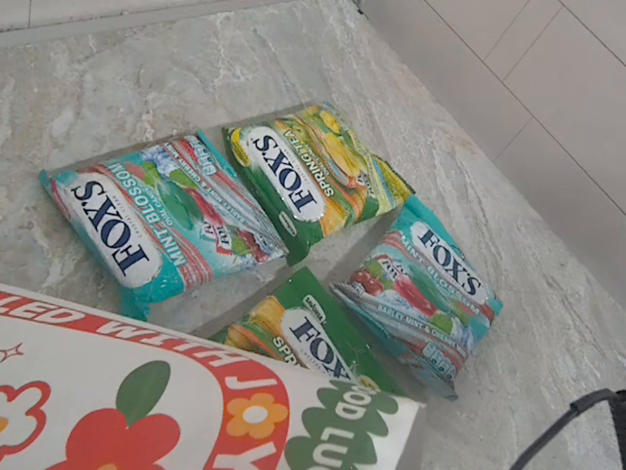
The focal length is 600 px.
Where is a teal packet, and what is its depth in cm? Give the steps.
Location: (161, 209)
Edge pixels: (87, 247), (238, 180)
Span in the image = sqrt((238 - 87)^2 + (247 - 180)^2) = 165 px
True span: about 14.5 cm
Depth = focal length * true span / span in the image = 600 * 14.5 / 165 = 52.7 cm
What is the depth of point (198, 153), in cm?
55.0
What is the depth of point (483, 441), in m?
0.509
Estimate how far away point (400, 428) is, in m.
0.161
